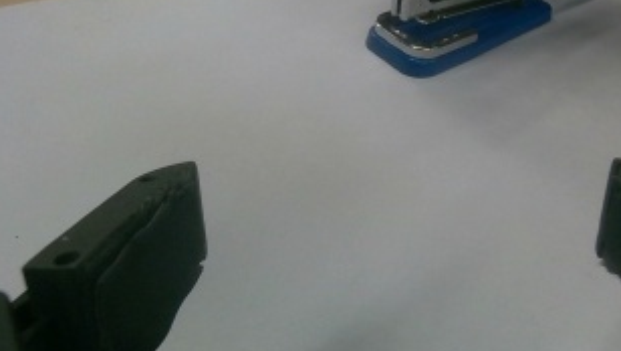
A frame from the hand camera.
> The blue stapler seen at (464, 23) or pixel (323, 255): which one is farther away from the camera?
I think the blue stapler seen at (464, 23).
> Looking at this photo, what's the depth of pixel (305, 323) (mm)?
155 millimeters.
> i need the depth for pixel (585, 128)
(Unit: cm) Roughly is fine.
Maybe 21 centimeters.
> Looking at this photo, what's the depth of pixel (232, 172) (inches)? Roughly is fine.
Looks like 8 inches.
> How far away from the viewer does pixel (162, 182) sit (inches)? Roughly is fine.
The depth is 3 inches.
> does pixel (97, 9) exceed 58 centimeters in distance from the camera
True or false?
False.
